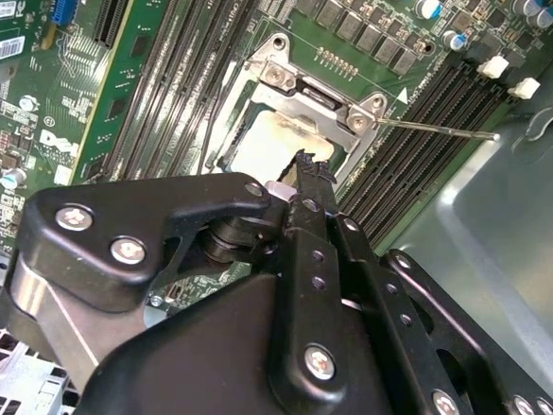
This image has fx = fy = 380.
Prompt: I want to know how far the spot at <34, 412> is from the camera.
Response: 23.2cm

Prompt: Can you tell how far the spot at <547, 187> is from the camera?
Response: 15.9cm

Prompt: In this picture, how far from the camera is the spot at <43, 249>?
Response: 6.4cm

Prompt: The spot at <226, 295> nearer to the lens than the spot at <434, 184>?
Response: Yes

